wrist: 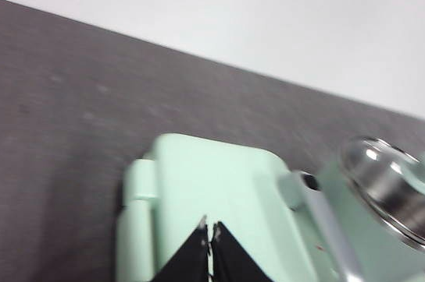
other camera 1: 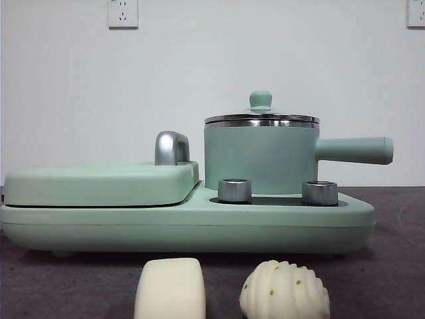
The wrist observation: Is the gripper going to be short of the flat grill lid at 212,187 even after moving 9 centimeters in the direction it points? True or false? True
